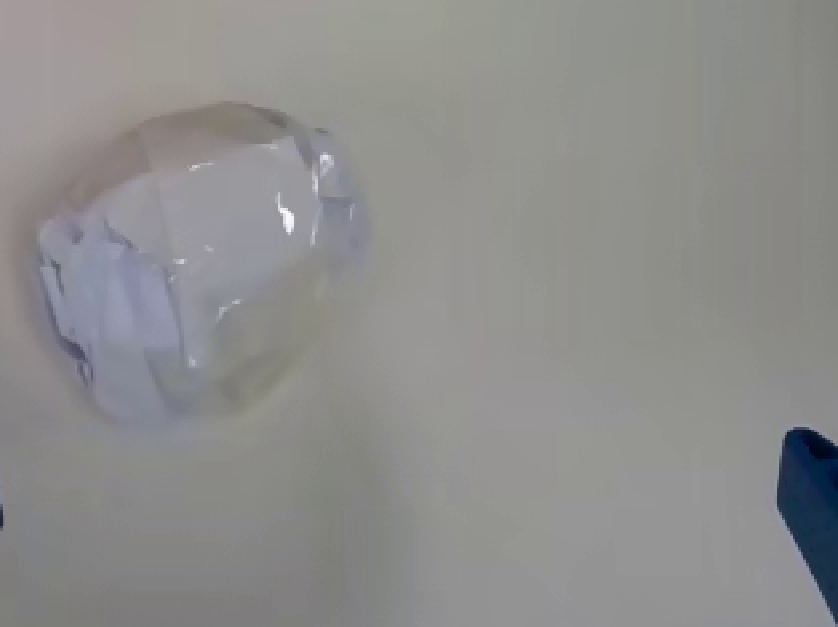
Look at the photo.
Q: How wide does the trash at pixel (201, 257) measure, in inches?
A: 3.1 inches
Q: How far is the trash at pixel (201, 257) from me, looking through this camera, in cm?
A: 21.9 centimetres
